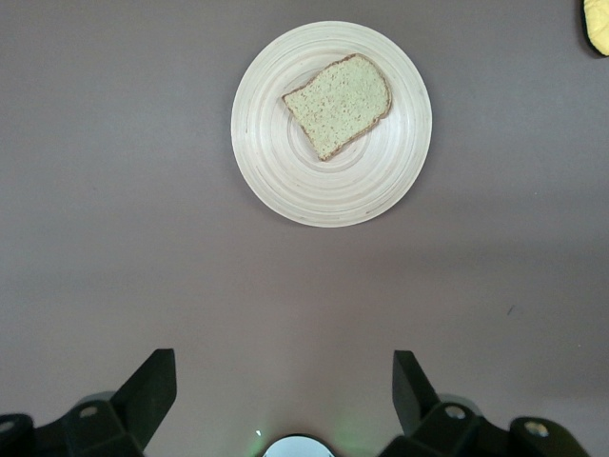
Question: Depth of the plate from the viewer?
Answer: About 59 centimetres.

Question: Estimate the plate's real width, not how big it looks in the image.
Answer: Around 30 centimetres across.

